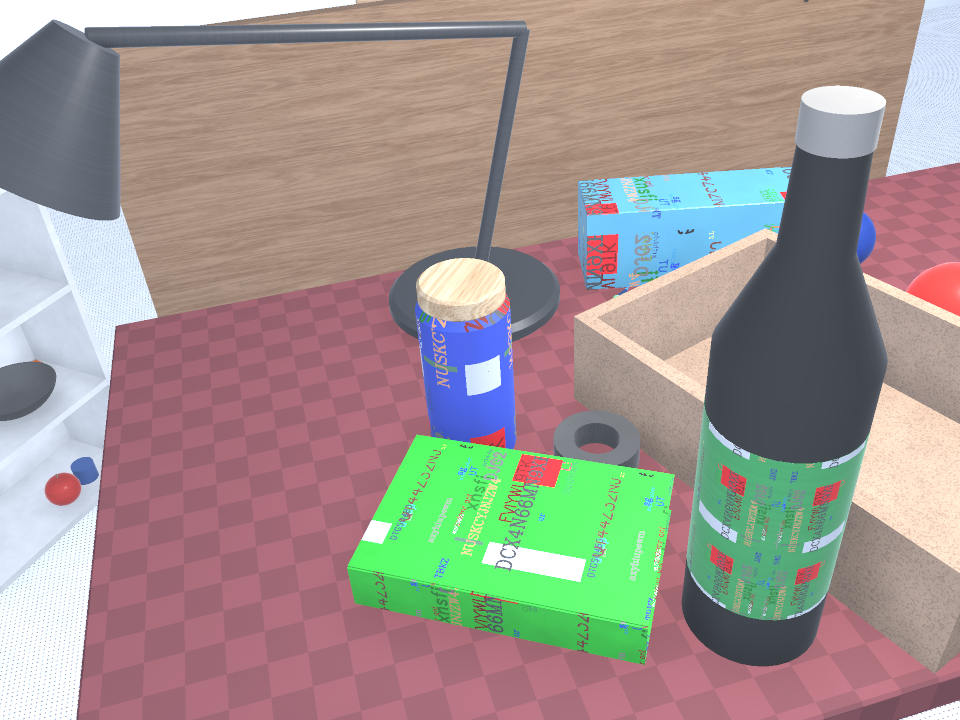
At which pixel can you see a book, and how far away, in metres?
[519,546], 0.518 metres

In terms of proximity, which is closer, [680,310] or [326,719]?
[326,719]

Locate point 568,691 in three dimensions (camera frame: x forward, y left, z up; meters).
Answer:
(0.477, -0.048, -0.178)

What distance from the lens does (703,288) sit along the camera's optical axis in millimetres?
687

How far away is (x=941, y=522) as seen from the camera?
551 mm

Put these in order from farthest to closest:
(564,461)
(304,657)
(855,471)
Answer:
(564,461), (304,657), (855,471)

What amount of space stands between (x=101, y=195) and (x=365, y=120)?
547 mm

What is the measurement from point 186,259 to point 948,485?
0.856 meters

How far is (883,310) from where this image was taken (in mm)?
639

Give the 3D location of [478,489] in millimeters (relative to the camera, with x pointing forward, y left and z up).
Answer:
(558, 1, -81)

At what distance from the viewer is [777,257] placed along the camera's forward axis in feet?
1.216

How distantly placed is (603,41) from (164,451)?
72.1 cm

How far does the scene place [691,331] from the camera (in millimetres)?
705

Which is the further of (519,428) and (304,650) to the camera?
(519,428)

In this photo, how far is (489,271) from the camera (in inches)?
22.16

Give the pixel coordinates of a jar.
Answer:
[467,352]

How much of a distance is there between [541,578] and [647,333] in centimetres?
24.4

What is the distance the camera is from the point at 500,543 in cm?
52.0

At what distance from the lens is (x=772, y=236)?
706mm
